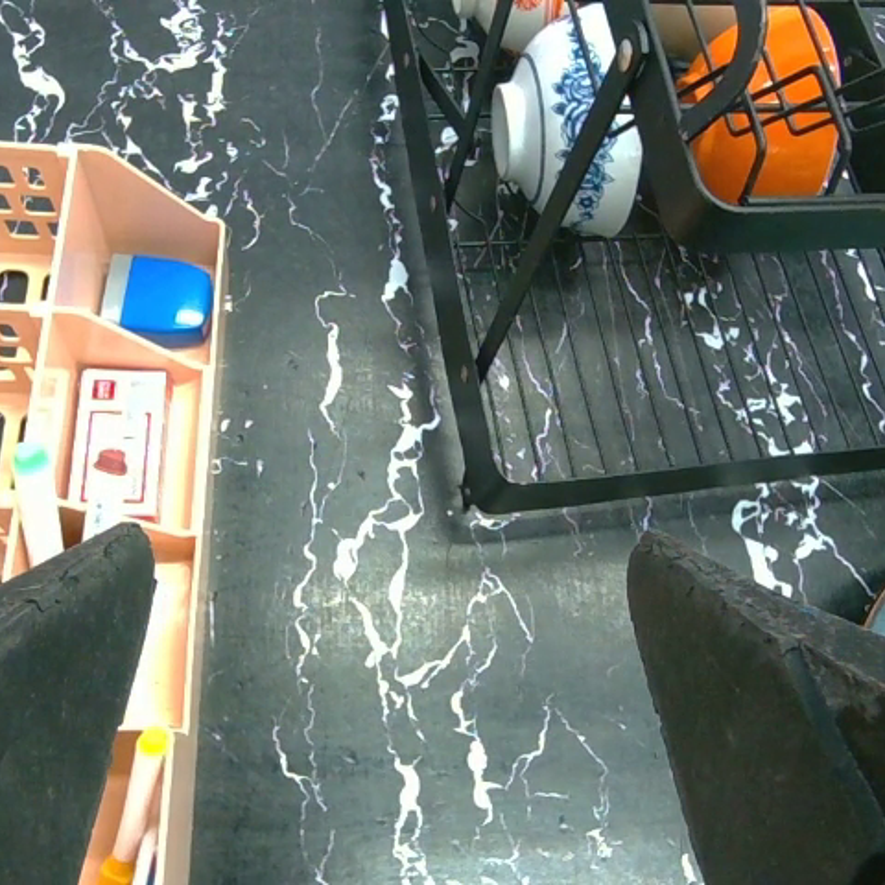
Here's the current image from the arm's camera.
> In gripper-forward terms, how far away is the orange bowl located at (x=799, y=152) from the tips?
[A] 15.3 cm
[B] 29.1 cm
B
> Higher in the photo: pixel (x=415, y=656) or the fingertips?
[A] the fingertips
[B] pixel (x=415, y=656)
A
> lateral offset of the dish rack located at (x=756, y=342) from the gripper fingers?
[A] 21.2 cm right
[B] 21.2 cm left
A
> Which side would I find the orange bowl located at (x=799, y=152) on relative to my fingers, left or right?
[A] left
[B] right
B
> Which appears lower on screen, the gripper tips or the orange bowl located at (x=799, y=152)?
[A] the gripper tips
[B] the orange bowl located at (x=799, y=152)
A
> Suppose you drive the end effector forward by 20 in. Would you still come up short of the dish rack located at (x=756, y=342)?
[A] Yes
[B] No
B
